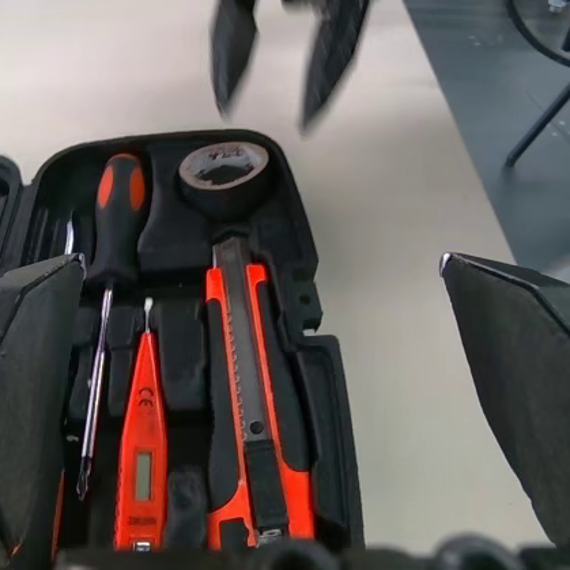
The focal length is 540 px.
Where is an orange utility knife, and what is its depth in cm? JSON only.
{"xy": [142, 501], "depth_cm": 18.6}
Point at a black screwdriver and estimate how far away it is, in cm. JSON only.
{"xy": [120, 203], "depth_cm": 27.8}
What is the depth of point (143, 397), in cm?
21.1
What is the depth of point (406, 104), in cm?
35.5
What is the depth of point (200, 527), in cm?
18.1
